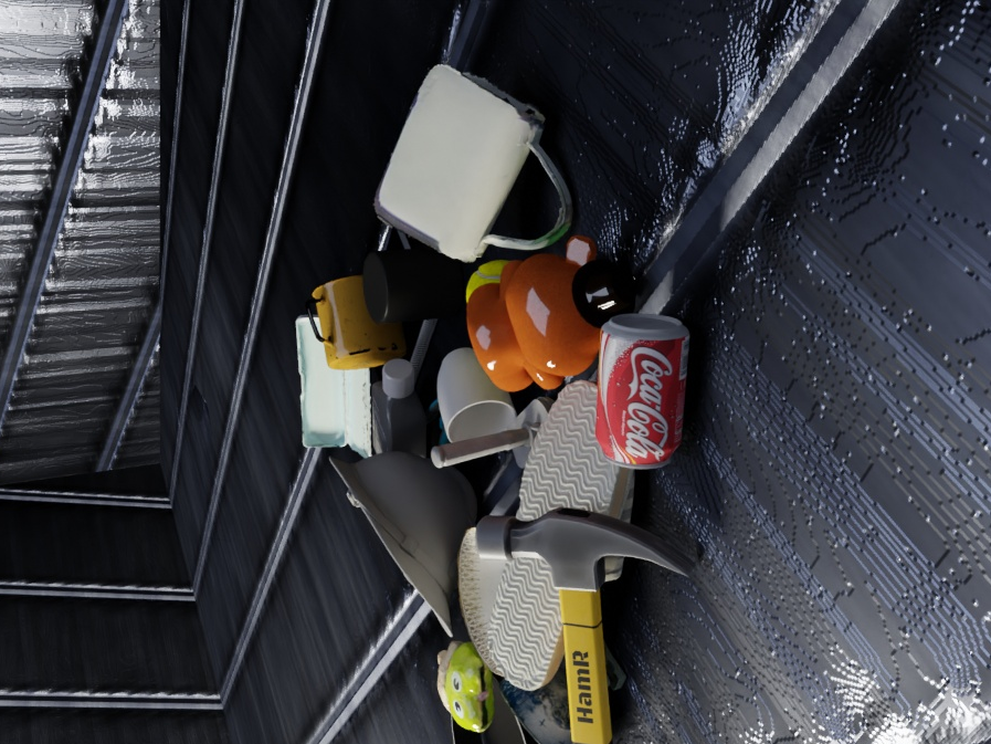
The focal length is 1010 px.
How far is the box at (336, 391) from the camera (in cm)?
144.1
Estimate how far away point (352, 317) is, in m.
1.152
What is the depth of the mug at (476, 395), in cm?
103.0
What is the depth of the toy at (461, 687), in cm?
105.7
